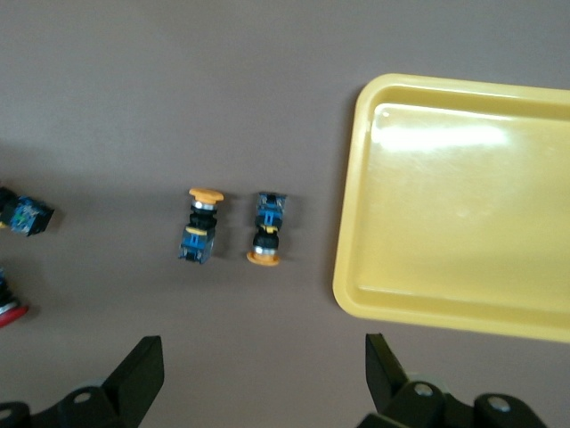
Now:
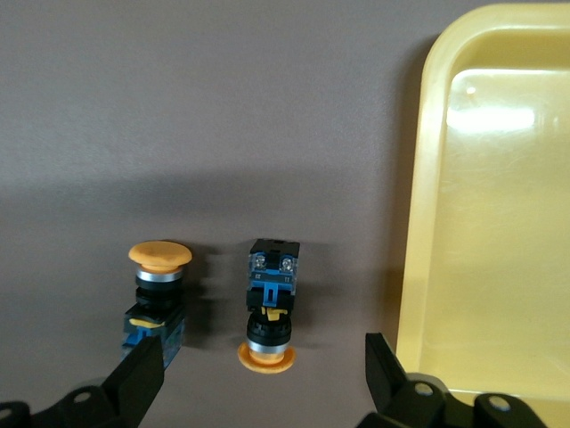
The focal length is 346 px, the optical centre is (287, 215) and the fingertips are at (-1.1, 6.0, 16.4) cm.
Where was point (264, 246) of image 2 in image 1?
[266, 193]
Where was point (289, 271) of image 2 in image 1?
[280, 206]
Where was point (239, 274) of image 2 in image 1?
[249, 212]
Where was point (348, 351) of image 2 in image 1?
[311, 263]
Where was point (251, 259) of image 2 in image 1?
[259, 198]
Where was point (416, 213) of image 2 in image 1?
[350, 179]
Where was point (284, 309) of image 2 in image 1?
[276, 227]
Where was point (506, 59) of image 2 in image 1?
[403, 99]
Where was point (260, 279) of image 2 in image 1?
[263, 209]
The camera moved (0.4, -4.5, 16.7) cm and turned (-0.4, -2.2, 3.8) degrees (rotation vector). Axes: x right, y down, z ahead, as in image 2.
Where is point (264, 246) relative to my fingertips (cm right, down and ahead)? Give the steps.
In image 1: (266, 193)
Lens distortion: small
Without the rotation = (266, 193) rotated by (0.4, 2.2, -3.8) degrees = (278, 192)
Disparity in y = 192 − 246 = -54 px
Pixels from centre = 192 − 215 = -23 px
Depth = (focal length × move down − pixels from centre × move ahead) / disparity = (346 × (-4.5) − (-23) × 16.7) / (-54) = (-1557 − (-384.1)) / (-54) = -1172.9 / (-54) = 21.7 cm
Right of the camera = (x − centre x) × depth / focal length = (264 − 287) × 21.7 / 346 = -1.4 cm
Down from the camera = (y − centre y) × depth / focal length = (246 − 215) × 21.7 / 346 = 1.9 cm
Offset = (right, down, depth) − fingertips = (-1.4, 1.9, 21.7) − (-1.1, 6.0, 16.4) = (-0.3, -4.1, 5.3) cm
Between the fingers? no
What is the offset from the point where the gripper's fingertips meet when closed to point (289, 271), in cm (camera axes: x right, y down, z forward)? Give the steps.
In image 1: (280, 206)
Lens distortion: small
Without the rotation = (280, 206) rotated by (0.4, 2.2, -3.8) degrees = (293, 204)
Disparity in y = 204 − 271 = -67 px
Pixels from centre = 204 − 215 = -11 px
Depth = (focal length × move down − pixels from centre × move ahead) / disparity = (346 × (-4.5) − (-11) × 16.7) / (-67) = (-1557 − (-183.7)) / (-67) = -1373.3 / (-67) = 20.5 cm
Right of the camera = (x − centre x) × depth / focal length = (289 − 287) × 20.5 / 346 = 0.1 cm
Down from the camera = (y − centre y) × depth / focal length = (271 − 215) × 20.5 / 346 = 3.3 cm
Offset = (right, down, depth) − fingertips = (0.1, 3.3, 20.5) − (-1.1, 6.0, 16.4) = (1.2, -2.7, 4.1) cm
Between the fingers? no
